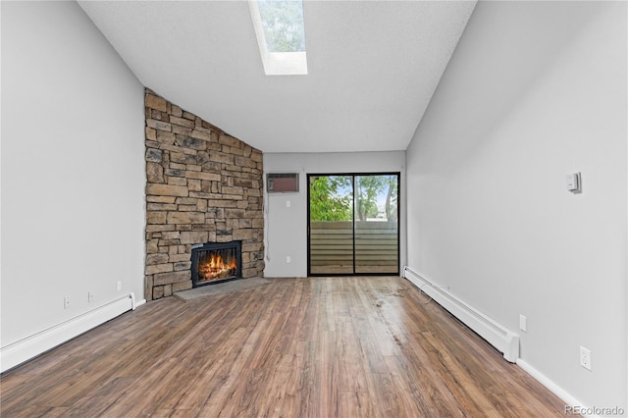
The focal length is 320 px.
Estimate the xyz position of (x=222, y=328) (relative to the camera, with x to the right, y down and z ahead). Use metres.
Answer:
(-0.92, 1.19, 3.25)

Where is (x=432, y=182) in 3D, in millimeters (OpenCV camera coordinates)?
(1620, -356, 4453)

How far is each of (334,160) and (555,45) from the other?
166 inches

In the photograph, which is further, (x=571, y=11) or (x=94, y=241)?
(x=94, y=241)

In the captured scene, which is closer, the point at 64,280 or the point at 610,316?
the point at 610,316

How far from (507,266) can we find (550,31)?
1.64 meters

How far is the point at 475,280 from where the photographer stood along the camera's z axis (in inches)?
123

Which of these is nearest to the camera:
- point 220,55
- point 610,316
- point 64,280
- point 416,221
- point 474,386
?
point 610,316

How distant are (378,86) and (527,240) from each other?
2705 millimetres

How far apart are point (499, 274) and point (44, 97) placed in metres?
4.08

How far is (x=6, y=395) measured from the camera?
2.03m

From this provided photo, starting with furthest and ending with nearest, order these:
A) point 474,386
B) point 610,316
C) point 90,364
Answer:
point 90,364 > point 474,386 > point 610,316

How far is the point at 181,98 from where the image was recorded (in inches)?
175

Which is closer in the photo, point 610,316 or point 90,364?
point 610,316

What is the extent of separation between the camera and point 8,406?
75.2 inches

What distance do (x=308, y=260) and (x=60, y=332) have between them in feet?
12.7

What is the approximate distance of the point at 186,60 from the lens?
3.77 metres

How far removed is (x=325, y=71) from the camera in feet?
12.9

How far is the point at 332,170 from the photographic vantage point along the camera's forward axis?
238 inches

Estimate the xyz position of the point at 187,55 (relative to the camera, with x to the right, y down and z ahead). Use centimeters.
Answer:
(-144, -175, 370)

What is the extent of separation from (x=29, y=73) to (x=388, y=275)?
18.2 ft

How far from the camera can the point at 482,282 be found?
298cm

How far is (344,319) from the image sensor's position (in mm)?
3502
